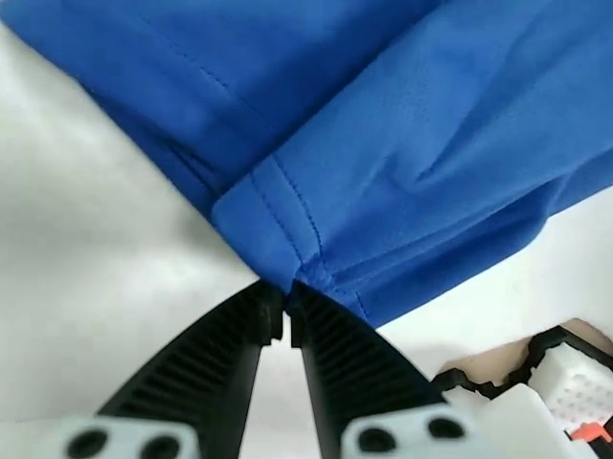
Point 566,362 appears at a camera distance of 0.210 metres.
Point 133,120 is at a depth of 0.117 metres.
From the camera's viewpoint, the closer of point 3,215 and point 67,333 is point 3,215.
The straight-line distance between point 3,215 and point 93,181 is 0.029 metres.
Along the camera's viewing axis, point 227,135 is 0.122 metres out.
